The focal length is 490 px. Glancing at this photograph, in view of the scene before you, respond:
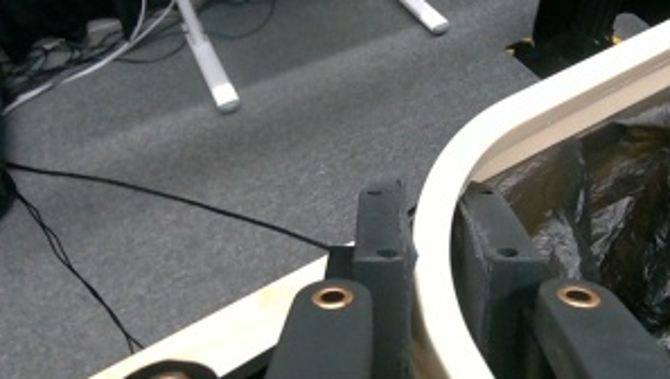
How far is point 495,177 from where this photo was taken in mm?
111

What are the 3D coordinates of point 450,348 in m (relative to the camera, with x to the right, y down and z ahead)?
(0.019, 0.026, 0.078)

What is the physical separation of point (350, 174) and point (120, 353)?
67.5 centimetres

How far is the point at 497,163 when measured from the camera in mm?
110

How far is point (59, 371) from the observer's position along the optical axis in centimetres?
108.0

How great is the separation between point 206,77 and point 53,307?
2.583ft

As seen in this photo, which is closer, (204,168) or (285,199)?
(285,199)

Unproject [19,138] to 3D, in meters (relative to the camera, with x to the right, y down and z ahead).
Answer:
(-0.946, -0.152, 1.557)

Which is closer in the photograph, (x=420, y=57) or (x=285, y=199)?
(x=285, y=199)

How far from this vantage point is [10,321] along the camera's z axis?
1169 millimetres

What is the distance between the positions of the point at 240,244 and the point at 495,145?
1159mm

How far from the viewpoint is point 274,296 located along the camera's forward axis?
43.3 cm

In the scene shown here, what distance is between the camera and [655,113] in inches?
4.42

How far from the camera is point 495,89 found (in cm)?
144.8

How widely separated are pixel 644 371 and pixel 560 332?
1.1cm

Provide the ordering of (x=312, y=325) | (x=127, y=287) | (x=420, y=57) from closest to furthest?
(x=312, y=325) < (x=127, y=287) < (x=420, y=57)

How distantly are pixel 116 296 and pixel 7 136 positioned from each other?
2.441ft

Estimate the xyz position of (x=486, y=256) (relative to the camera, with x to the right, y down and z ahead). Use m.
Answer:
(0.025, 0.011, 0.078)

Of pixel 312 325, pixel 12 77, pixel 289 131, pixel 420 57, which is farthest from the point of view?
pixel 12 77

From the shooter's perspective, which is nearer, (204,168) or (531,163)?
(531,163)

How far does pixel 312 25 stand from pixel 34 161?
3.166 feet

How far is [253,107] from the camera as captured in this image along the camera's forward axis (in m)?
1.52

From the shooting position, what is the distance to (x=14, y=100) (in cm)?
166.3
